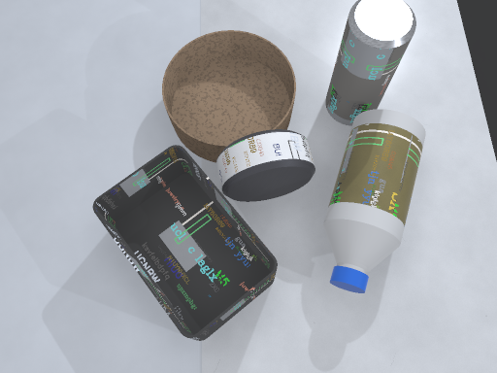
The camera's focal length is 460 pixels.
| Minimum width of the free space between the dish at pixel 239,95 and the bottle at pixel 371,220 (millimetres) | 59mm |
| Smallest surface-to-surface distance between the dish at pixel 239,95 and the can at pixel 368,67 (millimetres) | 34mm |
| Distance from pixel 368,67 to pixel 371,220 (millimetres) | 126mm |
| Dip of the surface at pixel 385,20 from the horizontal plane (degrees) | 0° |
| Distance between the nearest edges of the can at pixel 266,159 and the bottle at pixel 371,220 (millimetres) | 21mm |
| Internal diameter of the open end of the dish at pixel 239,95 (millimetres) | 126mm |
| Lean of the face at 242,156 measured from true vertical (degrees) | 60° |
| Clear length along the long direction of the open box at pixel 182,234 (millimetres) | 137mm |
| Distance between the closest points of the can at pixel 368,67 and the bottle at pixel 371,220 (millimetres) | 9mm |
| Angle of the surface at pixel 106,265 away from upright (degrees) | 90° |
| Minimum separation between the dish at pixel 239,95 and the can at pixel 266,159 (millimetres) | 8mm |
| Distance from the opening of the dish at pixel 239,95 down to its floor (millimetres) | 40mm |
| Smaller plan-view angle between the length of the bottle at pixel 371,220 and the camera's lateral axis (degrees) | 71° |
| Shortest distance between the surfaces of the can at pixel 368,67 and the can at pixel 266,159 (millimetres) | 58mm |
